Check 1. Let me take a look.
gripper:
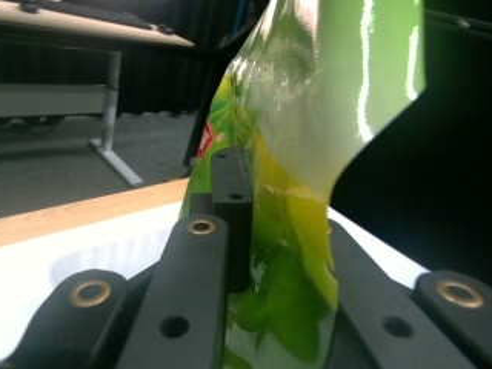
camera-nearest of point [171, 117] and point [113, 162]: Point [113, 162].
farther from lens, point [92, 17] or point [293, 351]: Point [92, 17].
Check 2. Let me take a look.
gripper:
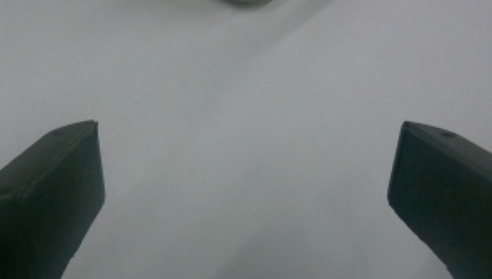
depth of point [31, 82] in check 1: 6 ft.
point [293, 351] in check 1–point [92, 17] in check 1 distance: 5 ft.
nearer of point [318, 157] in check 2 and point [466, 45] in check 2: Point [318, 157] in check 2.
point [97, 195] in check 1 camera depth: 5 ft.
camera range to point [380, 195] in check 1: 3 ft.
